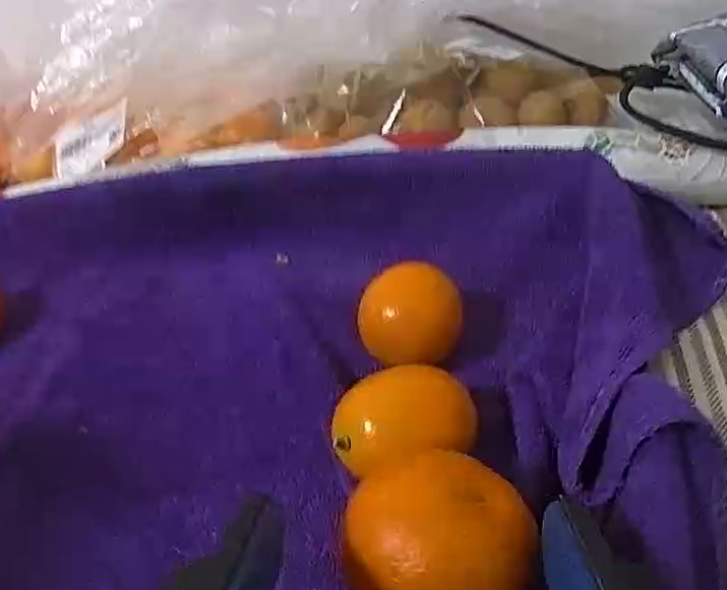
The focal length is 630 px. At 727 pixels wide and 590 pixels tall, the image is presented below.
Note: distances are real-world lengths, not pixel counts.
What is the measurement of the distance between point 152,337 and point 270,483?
8.6cm

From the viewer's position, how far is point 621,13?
0.253 meters

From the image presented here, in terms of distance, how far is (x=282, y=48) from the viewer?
0.297 metres

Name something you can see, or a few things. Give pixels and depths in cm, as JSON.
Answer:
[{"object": "large orange", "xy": [437, 544], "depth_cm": 10.4}, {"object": "purple towel", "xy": [195, 308], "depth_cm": 23.1}]

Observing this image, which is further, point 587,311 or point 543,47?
point 543,47

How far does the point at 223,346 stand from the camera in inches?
8.34

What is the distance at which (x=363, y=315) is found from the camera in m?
0.183

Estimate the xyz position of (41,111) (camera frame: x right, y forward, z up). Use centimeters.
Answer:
(-19.7, 33.4, 11.4)

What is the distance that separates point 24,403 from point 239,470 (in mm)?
101

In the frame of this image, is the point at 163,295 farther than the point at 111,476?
Yes

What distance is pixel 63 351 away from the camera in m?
0.227

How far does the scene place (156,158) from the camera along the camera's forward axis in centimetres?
29.2

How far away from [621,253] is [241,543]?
12.8 cm

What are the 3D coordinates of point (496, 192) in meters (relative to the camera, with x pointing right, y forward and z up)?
(0.046, 0.212, 0.036)

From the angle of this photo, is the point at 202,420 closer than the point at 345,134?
Yes

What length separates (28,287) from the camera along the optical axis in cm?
26.7

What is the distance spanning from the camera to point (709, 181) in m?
0.218

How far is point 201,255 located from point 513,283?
0.127 meters
